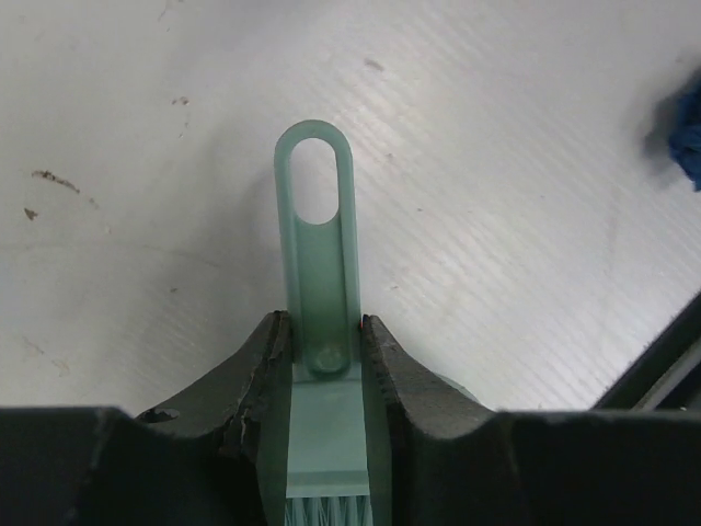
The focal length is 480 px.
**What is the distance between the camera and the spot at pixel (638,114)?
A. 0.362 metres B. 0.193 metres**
B. 0.193 metres

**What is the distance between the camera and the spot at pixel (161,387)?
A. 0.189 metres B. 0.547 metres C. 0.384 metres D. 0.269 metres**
A. 0.189 metres

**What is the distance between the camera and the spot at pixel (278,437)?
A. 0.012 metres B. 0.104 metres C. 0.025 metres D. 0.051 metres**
B. 0.104 metres

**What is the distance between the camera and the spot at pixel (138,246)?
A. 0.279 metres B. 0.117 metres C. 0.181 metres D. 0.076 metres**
C. 0.181 metres

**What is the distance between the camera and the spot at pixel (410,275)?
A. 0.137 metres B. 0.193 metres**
B. 0.193 metres

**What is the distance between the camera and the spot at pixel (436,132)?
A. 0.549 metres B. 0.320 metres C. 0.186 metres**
C. 0.186 metres

